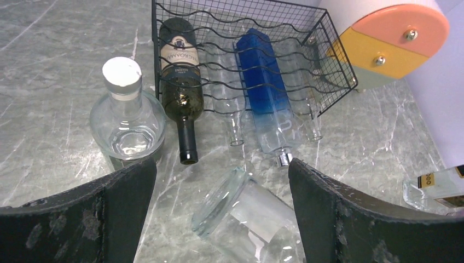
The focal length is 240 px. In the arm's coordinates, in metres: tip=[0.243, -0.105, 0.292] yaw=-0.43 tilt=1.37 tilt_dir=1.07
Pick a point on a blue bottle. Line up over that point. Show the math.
Blue bottle: pixel (279, 137)
Going straight down, the gripper lands at: (171, 216)
Offset right in the image ≈ 0.168 m
Offset up in the image ≈ 0.139 m
Image right, in the arm's axes = (cos(yaw), sin(yaw)) = (cos(-0.43), sin(-0.43)) = (0.909, -0.417)
Image up, in the arm's axes = (-sin(yaw), cos(yaw)) = (0.417, 0.909)
Move = offset right × image right + offset up × image up = 0.168 × (0.909, -0.417) + 0.139 × (0.417, 0.909) = (0.211, 0.056) m
Goal = tip + move = (0.243, -0.105) + (0.211, 0.056) = (0.454, -0.049) m
Distance to move = √(0.211² + 0.056²) = 0.218 m
Lined up to begin with (within 0.02 m)? 0.218 ≥ 0.02, so no
